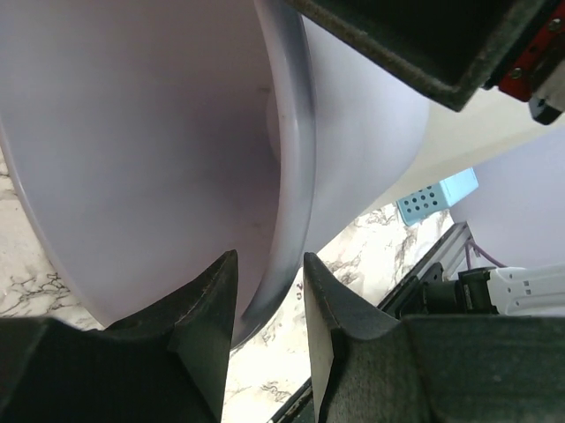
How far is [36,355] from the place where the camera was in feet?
0.113

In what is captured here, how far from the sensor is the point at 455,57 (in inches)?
2.62

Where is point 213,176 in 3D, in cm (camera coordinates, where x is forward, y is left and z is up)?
(22.7, 4.7, 2.6)

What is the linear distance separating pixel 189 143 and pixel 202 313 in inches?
6.62

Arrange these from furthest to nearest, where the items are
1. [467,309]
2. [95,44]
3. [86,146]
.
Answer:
[467,309]
[86,146]
[95,44]

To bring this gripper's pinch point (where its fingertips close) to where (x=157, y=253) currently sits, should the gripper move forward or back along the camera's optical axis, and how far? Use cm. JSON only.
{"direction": "forward", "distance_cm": 6.9}

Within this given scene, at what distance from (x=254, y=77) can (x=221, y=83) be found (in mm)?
23

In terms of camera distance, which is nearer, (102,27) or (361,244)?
(102,27)

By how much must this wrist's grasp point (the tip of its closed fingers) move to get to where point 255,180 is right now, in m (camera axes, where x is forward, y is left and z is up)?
(0.066, 0.012, 0.041)

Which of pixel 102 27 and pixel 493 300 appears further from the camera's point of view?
pixel 493 300

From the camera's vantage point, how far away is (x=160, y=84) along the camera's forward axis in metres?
0.217

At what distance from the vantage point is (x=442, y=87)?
6.7 cm

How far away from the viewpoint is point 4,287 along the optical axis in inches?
9.02

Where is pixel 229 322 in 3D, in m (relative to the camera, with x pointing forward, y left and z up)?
(0.128, 0.021, -0.039)

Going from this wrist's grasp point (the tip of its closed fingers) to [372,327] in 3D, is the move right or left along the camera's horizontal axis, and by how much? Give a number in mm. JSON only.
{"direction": "right", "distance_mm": 24}

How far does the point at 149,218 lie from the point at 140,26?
114mm

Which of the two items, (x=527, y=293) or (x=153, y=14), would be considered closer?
(x=153, y=14)

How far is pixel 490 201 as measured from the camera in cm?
76.2

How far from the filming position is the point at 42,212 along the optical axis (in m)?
0.237

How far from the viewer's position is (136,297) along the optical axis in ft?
0.693

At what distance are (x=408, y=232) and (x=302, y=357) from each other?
341 mm

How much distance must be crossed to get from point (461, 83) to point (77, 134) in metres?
0.248

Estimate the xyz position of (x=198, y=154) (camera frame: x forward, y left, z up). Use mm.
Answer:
(231, 58, 41)

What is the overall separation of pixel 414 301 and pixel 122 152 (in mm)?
496

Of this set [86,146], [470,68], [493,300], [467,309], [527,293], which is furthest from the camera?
[467,309]

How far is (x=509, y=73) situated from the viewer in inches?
2.84

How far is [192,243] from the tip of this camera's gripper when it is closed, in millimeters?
81
